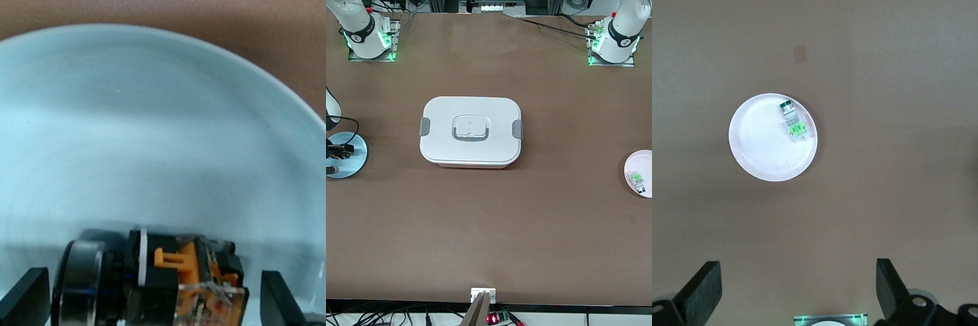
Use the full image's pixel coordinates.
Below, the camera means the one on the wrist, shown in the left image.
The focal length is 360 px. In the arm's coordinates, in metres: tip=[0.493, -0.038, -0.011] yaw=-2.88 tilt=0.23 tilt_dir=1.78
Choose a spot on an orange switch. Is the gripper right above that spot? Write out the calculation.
Orange switch: pixel (152, 295)
Going straight down, the gripper lands at: (158, 278)
Offset right in the picture: about 0.001 m
Offset up in the picture: about 0.023 m (measured parallel to the ground, though from here the point appears below the landing spot)
Picture right, in the arm's axes = (cos(yaw), sin(yaw)) = (cos(-2.88), sin(-2.88)) = (-0.966, -0.259)
Picture up, in the arm's axes = (-sin(yaw), cos(yaw)) = (0.259, -0.966)
Move = offset right * picture right + offset up * picture up = 0.001 * (-0.966, -0.259) + 0.023 * (0.259, -0.966) = (0.005, -0.022) m
Target = tip + move = (0.493, -0.038) + (0.005, -0.022) = (0.498, -0.060) m
Distance to move = sqrt(0.005^2 + (-0.022)^2) = 0.023 m
Lined up (within 0.02 m)? 0.023 >= 0.02, so no
